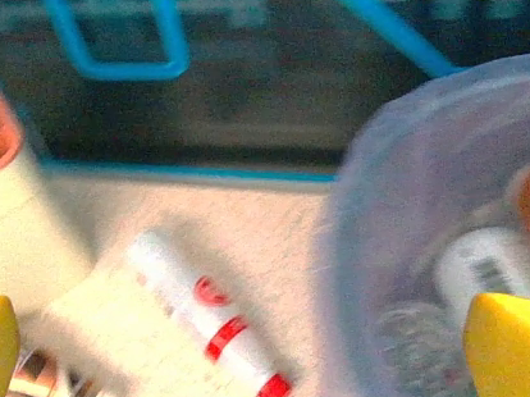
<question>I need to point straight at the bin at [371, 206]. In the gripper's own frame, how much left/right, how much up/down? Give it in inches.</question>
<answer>right: 2.6, then down: 2.7</answer>
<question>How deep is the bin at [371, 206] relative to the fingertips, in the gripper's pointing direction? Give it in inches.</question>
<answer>5.4</answer>
